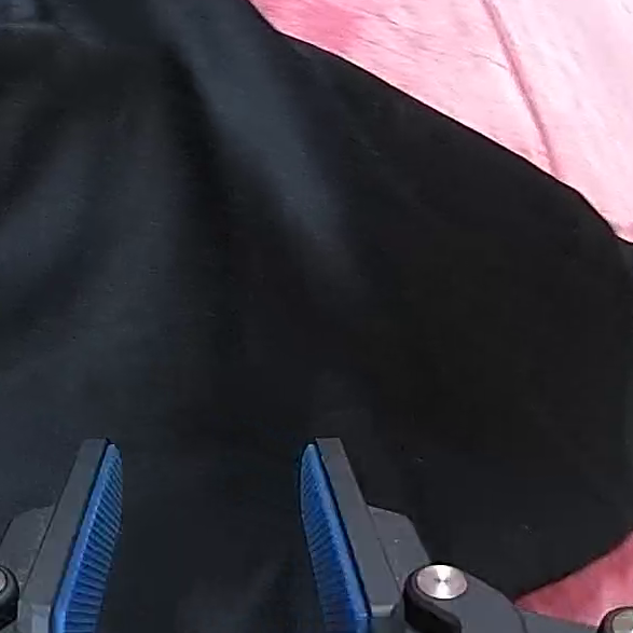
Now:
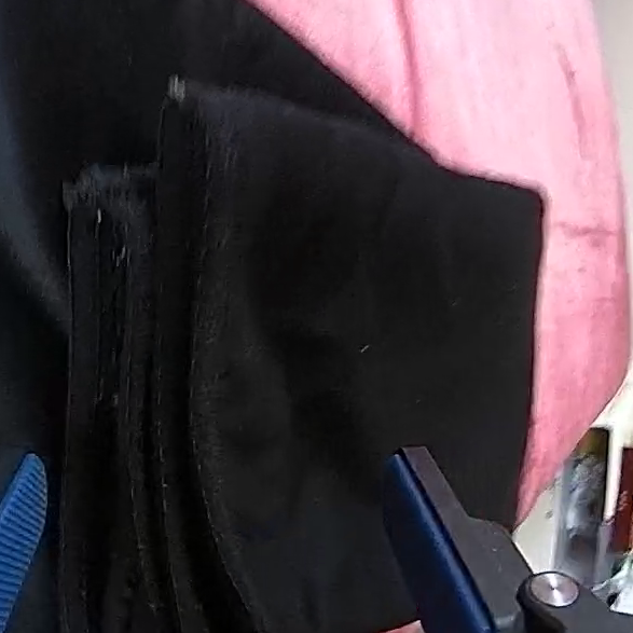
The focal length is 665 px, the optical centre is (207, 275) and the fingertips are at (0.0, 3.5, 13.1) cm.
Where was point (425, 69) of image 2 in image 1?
[551, 128]
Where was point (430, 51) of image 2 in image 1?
[552, 112]
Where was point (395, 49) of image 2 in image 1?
[525, 118]
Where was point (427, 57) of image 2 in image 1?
[551, 118]
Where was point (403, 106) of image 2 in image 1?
[543, 161]
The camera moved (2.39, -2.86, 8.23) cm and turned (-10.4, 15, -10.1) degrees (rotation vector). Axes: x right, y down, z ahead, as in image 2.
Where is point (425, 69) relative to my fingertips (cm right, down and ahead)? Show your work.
Match in image 1: (551, 128)
Lens distortion: too large to triangulate
Estimated depth ≈ 28.8 cm
Right of the camera ≈ 10.2 cm
Down from the camera ≈ -9.6 cm
From the fingertips = (right, down, depth) − fingertips = (10.2, -9.6, 28.8) − (0.0, 3.5, 13.1) = (10.2, -13.1, 15.7) cm
Between the fingers? no
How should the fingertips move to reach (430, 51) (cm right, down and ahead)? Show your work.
Match in image 1: (552, 112)
Lens distortion: too large to triangulate
Estimated depth ≈ 29.6 cm
Right of the camera ≈ 10.8 cm
Down from the camera ≈ -10.8 cm
From the fingertips = (right, down, depth) − fingertips = (10.8, -10.8, 29.6) − (0.0, 3.5, 13.1) = (10.8, -14.3, 16.5) cm
Between the fingers? no
